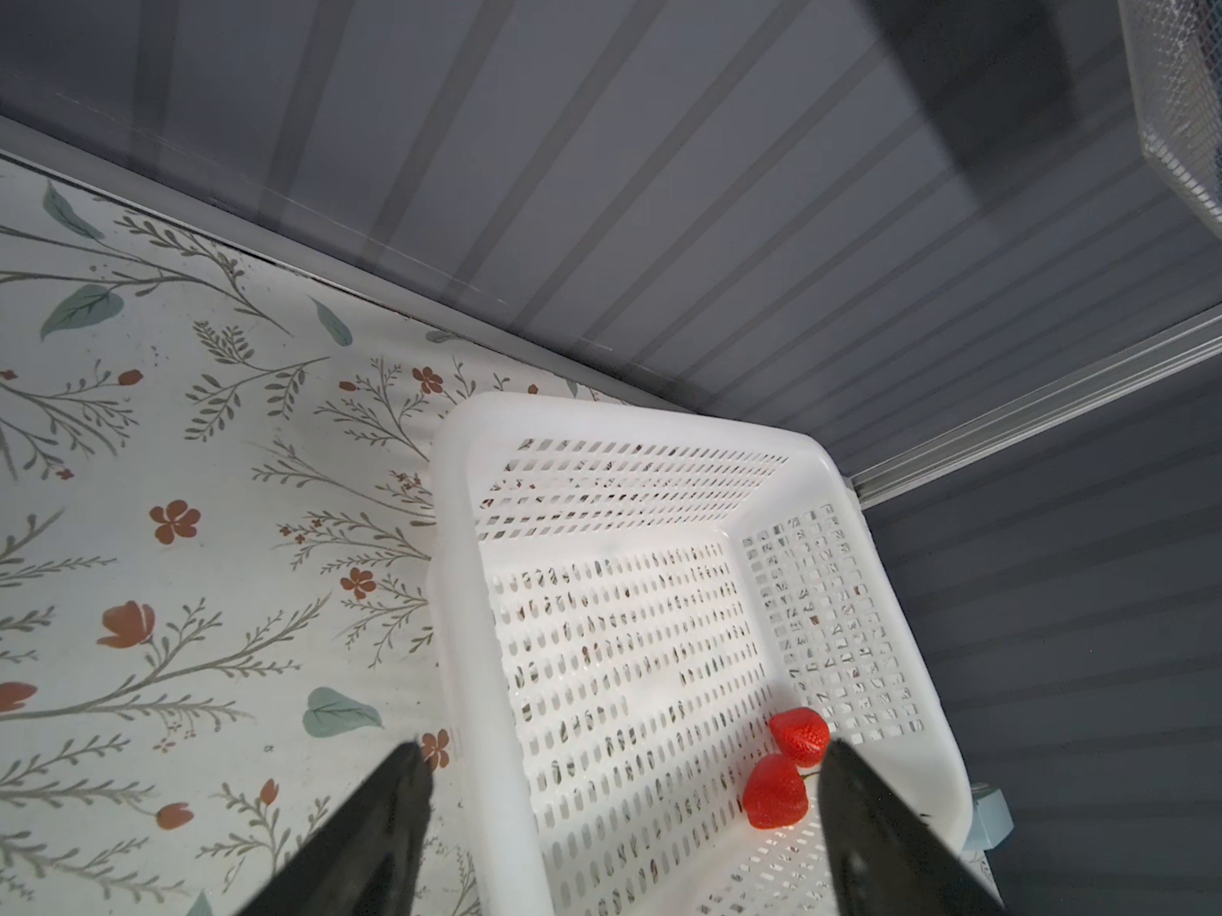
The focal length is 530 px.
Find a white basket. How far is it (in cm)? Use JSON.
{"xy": [664, 598], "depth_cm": 38.1}
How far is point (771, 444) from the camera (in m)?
0.372
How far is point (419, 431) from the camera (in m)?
0.305
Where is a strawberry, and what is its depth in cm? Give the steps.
Position in the image: (774, 799)
Edges: (742, 805), (803, 780)
Apparent span = sqrt((803 - 742)^2 + (805 - 780)^2) = 66 px
Actual span ≈ 4.3 cm
Distance from the camera = focal length * actual span / apparent span = 530 * 4.3 / 66 = 34.5 cm
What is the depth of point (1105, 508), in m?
0.593
